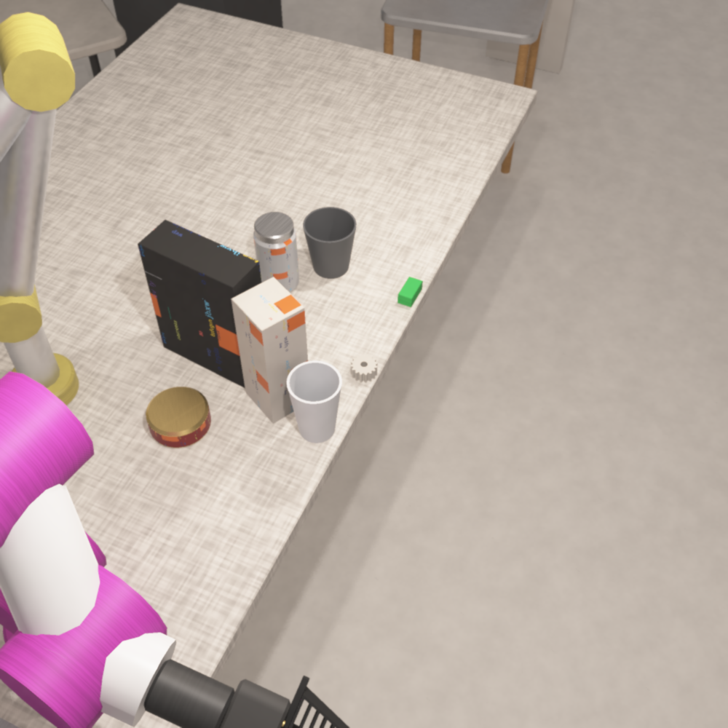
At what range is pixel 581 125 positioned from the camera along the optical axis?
9.599ft

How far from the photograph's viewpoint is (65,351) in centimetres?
133.5

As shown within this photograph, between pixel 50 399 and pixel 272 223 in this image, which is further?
pixel 272 223

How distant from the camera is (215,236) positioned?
1.496 meters

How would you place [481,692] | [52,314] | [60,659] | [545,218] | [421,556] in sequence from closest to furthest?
[60,659]
[52,314]
[481,692]
[421,556]
[545,218]

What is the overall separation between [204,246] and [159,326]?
18.1cm

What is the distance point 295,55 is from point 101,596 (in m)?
1.380

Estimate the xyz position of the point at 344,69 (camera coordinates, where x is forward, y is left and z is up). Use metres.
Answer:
(1.817, 0.039, 0.593)

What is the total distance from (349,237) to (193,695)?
0.791 m

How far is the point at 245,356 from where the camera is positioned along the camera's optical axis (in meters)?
1.204

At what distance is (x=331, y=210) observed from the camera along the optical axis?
141.3cm

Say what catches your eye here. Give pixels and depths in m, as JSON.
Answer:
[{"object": "cup", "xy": [315, 389], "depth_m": 1.223}, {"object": "can", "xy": [178, 416], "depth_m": 1.215}]

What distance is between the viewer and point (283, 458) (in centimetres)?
121.5

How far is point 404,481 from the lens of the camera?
2.053 metres

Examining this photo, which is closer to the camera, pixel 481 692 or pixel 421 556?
pixel 481 692

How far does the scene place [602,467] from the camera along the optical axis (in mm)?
2079

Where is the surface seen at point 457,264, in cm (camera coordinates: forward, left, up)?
(250.8, -26.0, 27.6)

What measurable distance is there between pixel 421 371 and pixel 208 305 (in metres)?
1.131
